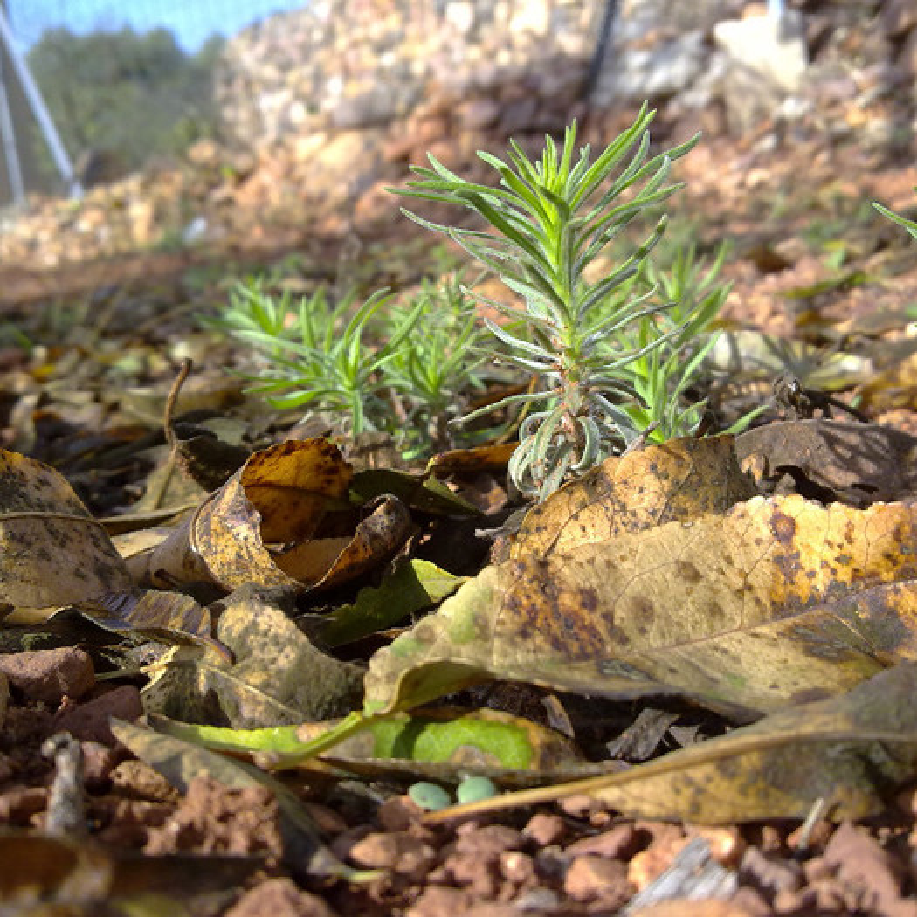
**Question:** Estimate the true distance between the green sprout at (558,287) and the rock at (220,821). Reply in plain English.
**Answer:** Straight-line distance, the green sprout at (558,287) to the rock at (220,821): 124 millimetres.

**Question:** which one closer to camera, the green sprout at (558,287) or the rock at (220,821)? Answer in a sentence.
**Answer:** Comparing how far the green sprout at (558,287) and the rock at (220,821) are from the camera, the nearer is the rock.

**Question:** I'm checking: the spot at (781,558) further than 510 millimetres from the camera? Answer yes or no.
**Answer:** no

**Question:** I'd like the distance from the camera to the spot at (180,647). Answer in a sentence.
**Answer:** The estimated depth of the spot at (180,647) from the camera is 291 millimetres.

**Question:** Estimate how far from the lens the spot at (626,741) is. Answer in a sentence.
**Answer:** Relative to the camera, the spot at (626,741) sits at a depth of 263 millimetres.

